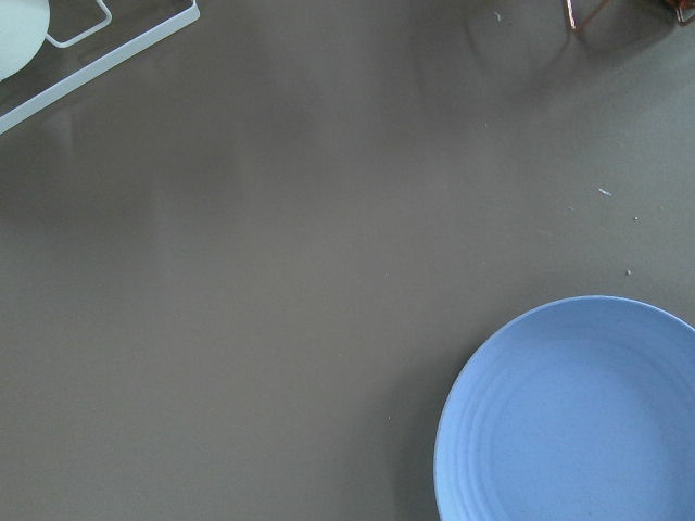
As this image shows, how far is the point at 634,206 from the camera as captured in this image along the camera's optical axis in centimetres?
37.8

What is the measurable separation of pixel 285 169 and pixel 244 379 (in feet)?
0.496

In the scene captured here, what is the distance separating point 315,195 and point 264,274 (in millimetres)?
67

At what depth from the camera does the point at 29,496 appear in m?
0.333

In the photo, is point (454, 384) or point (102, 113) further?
point (102, 113)

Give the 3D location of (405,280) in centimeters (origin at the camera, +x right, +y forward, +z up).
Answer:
(4.1, 36.3, -1.2)

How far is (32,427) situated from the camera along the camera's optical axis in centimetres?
33.8

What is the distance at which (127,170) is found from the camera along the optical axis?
361mm

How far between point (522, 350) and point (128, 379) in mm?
273

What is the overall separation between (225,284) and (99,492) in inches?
6.30

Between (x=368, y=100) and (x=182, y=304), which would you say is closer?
(x=182, y=304)

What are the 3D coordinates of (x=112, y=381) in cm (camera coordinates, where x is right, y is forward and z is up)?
(-16.0, 34.4, -8.0)

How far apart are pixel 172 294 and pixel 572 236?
29.2 centimetres

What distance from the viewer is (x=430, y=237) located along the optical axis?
1.204 feet

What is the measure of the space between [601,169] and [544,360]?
5.91 inches

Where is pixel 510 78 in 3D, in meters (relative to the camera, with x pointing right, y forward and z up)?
(0.124, 0.384, 0.141)

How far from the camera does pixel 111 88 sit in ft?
1.203

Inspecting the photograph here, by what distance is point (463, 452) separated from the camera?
0.342 m

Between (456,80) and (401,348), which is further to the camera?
(456,80)

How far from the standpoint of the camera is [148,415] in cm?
34.3

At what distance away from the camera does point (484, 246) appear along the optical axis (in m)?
0.369
